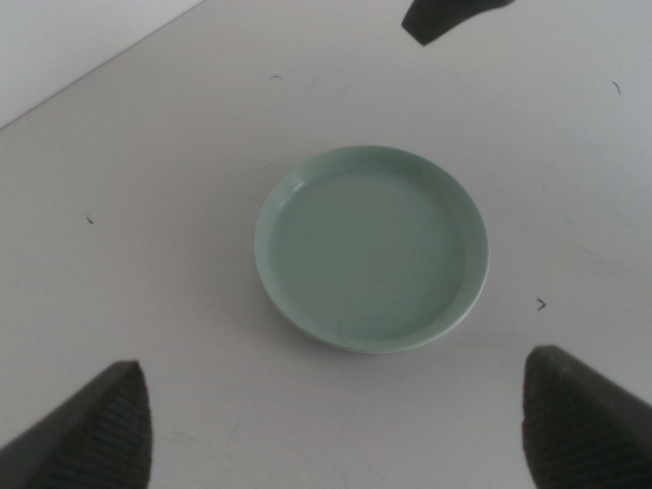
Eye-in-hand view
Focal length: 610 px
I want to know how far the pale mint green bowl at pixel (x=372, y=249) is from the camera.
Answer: 525 mm
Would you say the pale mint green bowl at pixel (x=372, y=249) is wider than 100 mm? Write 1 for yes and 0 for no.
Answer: 1
